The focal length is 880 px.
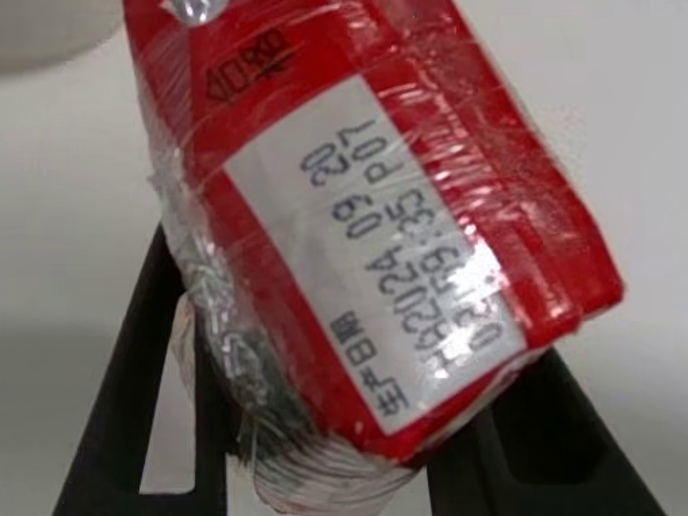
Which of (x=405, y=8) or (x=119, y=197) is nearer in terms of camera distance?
(x=405, y=8)

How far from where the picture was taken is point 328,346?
0.073 m

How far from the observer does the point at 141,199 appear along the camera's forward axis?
0.855 feet

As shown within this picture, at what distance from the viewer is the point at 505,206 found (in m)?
0.076

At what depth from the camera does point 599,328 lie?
253mm

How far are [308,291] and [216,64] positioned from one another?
23mm

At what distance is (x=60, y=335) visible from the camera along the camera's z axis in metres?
0.239

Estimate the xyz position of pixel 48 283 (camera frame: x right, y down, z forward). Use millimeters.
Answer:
(-86, 7, 246)

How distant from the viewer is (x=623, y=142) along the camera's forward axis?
282 millimetres

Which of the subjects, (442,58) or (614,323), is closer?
(442,58)

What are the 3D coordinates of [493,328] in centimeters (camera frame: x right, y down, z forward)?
(1.2, 0.6, 7.4)

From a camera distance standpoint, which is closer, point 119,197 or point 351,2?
point 351,2

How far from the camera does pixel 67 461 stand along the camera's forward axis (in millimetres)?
223

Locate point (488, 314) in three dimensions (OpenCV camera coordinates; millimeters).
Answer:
(12, 5, 74)

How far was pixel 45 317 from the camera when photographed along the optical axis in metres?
0.241

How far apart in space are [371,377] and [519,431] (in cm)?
2.4

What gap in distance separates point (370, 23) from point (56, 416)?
0.596 ft

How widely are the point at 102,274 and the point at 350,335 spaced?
7.44 inches

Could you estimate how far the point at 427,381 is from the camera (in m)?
0.072

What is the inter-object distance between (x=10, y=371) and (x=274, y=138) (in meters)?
0.183
